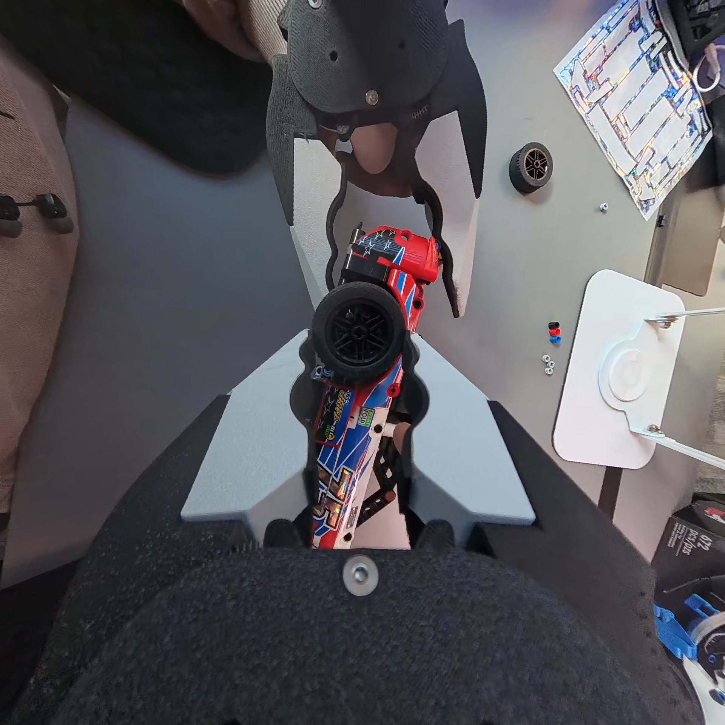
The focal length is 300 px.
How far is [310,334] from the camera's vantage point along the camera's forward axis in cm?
12.9

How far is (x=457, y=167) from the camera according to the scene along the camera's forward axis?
0.502 ft

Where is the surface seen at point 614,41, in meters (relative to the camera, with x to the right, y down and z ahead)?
(0.273, -0.347, 0.329)

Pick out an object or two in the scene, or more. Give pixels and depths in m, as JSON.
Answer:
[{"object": "black wheel", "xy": [359, 333], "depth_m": 0.141}, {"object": "spare wheel", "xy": [530, 167], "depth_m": 0.303}]

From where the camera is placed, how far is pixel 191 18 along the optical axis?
0.212 m

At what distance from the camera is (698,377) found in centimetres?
41.4

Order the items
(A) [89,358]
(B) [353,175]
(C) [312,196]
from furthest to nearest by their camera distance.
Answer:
(A) [89,358]
(B) [353,175]
(C) [312,196]

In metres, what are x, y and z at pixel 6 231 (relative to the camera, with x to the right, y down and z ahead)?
(-0.206, -0.076, 0.177)

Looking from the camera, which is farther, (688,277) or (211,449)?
(688,277)

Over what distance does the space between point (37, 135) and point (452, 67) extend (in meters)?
0.258

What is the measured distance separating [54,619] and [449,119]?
1.330 feet

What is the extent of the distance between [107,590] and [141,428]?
9.11 inches

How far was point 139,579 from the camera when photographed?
5.2 cm

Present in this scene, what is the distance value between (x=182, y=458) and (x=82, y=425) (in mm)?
230

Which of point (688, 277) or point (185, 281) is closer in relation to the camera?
point (185, 281)

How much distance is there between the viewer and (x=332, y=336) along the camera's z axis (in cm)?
14.0

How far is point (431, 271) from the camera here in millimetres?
157

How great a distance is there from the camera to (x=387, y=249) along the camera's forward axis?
0.153 metres
